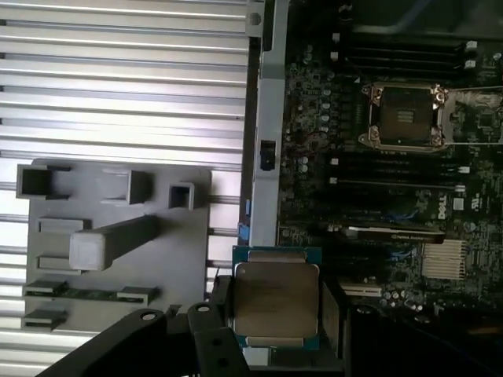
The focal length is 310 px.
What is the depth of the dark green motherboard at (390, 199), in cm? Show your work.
Actual size ≈ 31.0 cm
Endpoints: (390, 37), (390, 309)
Size in pixels = 309 - 37 = 272 px
Depth = focal length · actual size / size in pixels = 310 · 31.0 / 272 = 35.3 cm
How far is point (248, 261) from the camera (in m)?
0.16
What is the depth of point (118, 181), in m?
0.37
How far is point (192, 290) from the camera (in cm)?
37.5
